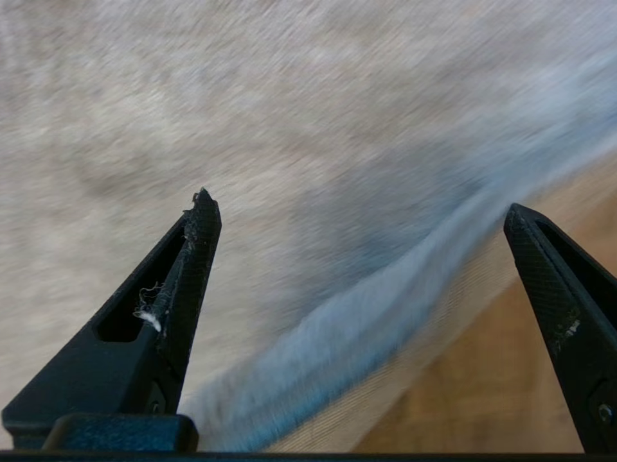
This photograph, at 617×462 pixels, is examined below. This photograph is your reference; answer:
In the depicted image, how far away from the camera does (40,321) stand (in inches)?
14.11

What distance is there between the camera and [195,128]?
0.978 ft

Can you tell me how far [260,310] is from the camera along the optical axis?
0.355 meters

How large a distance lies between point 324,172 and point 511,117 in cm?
14.1

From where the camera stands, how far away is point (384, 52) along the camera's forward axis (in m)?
0.280

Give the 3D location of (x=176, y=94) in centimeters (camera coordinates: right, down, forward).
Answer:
(-8.9, -9.2, 28.9)

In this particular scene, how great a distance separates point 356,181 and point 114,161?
0.576 ft

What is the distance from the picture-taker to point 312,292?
1.146 ft

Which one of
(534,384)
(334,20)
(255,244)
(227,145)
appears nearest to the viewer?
(334,20)

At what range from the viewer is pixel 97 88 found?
288 millimetres

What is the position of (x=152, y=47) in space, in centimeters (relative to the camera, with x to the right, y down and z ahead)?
(-10.1, -11.9, 27.8)

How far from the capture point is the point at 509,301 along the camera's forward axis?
35.6 centimetres

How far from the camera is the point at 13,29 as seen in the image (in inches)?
10.80

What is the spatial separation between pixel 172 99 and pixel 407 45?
163 mm

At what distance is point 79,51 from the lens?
0.916 feet

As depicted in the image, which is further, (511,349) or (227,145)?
(511,349)

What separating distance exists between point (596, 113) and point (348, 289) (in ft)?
0.756

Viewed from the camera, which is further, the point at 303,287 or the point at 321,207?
the point at 303,287

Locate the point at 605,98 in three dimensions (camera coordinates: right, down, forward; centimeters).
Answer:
(21.6, -9.6, 29.2)

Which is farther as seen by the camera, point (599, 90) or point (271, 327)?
point (271, 327)

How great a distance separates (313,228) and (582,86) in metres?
0.220

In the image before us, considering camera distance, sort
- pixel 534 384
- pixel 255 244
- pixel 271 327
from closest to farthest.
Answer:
pixel 255 244, pixel 271 327, pixel 534 384

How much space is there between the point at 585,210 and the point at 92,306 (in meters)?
0.412
